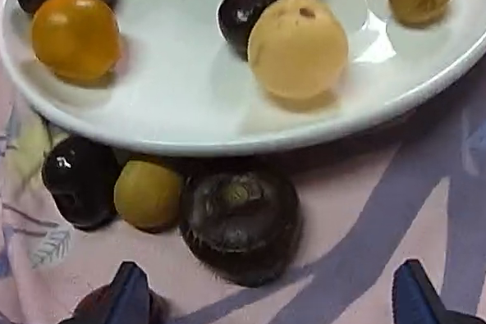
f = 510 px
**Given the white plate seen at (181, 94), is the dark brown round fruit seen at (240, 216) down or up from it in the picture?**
down

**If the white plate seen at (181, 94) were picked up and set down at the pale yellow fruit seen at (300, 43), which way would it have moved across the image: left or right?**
right

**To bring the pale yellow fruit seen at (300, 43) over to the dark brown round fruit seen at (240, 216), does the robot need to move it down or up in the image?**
down

